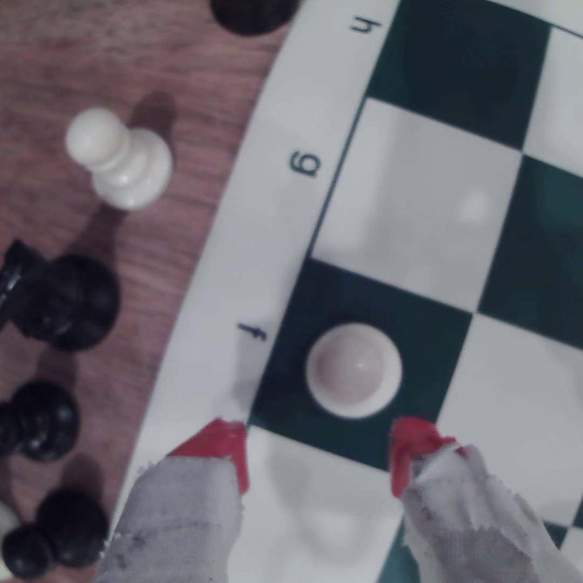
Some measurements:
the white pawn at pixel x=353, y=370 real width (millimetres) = 19
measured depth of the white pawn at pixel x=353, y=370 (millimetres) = 127
